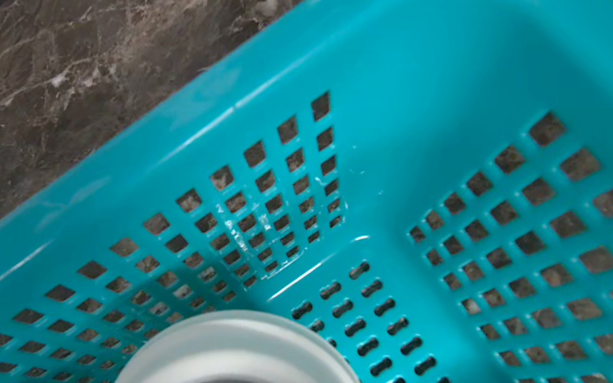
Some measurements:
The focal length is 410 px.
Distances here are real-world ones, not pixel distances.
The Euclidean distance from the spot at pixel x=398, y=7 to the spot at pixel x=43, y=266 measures 101 millimeters.
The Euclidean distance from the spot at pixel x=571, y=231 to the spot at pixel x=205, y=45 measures 181 millimeters.
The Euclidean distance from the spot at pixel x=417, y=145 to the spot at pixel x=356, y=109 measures 31 millimeters.
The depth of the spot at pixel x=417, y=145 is 144 millimeters.
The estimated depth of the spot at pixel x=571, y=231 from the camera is 118 millimeters.
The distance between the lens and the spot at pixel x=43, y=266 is 88 millimeters.
